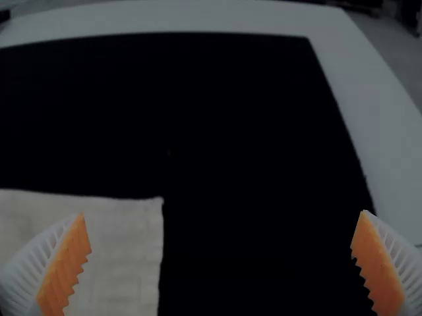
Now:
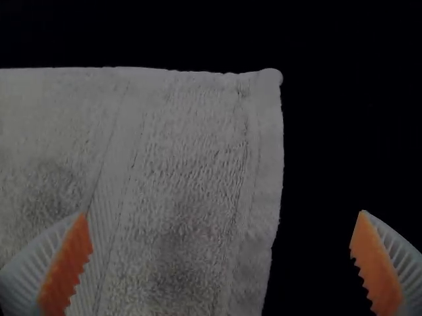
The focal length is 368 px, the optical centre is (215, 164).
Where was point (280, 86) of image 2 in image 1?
[162, 205]
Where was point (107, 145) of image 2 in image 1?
[90, 231]
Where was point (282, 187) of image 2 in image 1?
[162, 245]
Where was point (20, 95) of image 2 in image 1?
[39, 206]
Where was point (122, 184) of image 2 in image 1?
[98, 247]
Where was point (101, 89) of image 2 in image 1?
[83, 206]
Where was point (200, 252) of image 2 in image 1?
[131, 270]
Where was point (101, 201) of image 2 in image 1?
[90, 254]
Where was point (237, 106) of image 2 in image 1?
[143, 214]
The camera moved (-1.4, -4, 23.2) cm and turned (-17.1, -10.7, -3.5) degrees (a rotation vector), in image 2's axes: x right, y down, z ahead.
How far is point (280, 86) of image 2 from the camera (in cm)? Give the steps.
In image 1: (162, 205)
Lens distortion: small
Corrected for the turn = (162, 205) rotated by (17.1, 10.7, 3.5) degrees = (232, 93)
Shift in x = 232 − 280 = -48 px
Pixels from centre = 232 − 215 = 17 px
Depth = (focal length × move right − pixels from centre × move ahead) ÷ shift = (368 × (-1.4) − 17 × 23.2) ÷ (-48) = (-515.2 − 394.4) ÷ (-48) = -909.6 ÷ (-48) = 18.9 cm
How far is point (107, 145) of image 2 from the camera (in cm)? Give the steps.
In image 1: (90, 231)
Lens distortion: too large to triangulate
Depth by eye ≈ 17.3 cm
